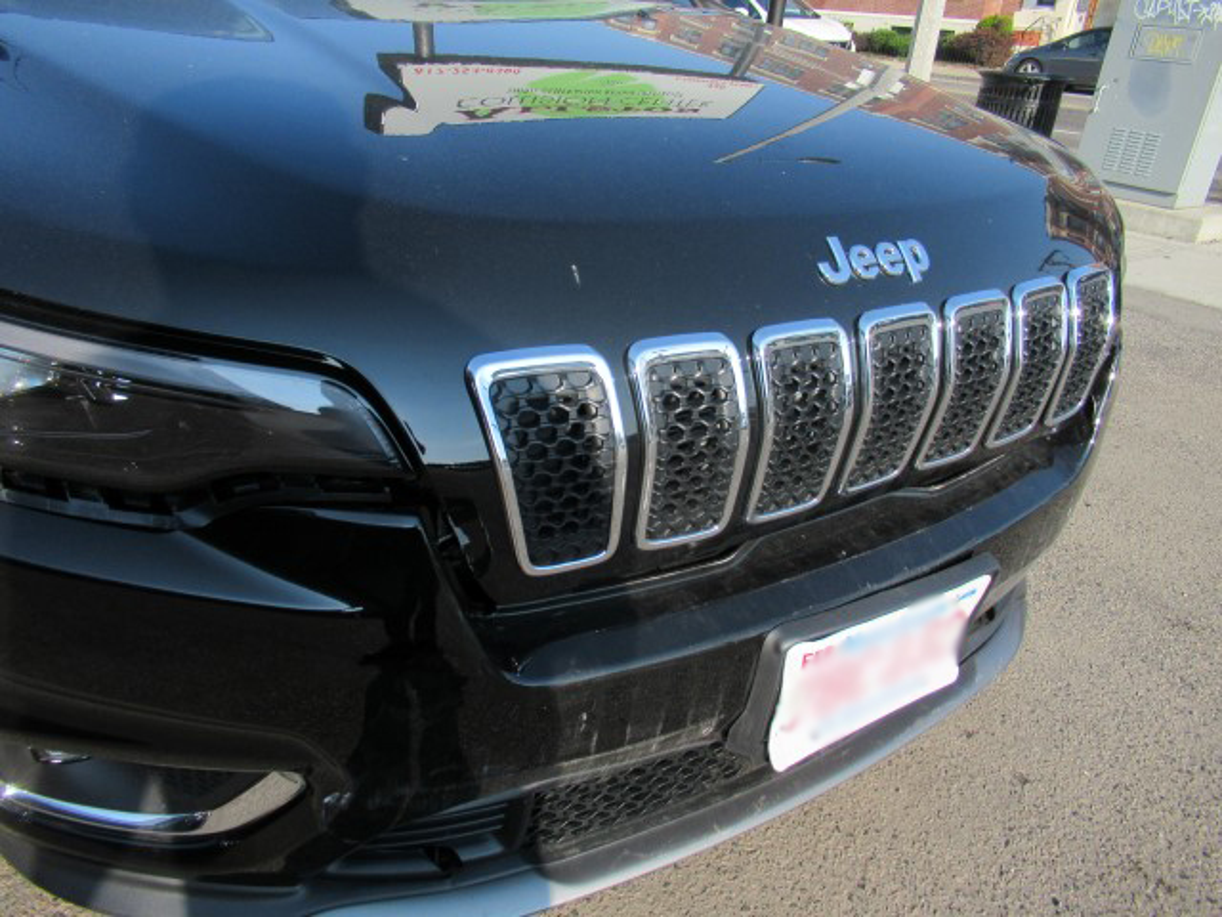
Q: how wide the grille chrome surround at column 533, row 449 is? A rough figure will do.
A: 0.1 m
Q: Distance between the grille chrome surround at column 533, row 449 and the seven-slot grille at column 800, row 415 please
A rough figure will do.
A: 0.3 m
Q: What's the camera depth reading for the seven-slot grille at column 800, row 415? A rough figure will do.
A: 1.3 m
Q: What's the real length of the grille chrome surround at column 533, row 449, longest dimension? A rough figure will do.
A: 0.2 m
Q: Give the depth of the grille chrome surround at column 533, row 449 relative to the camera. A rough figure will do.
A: 1.2 m
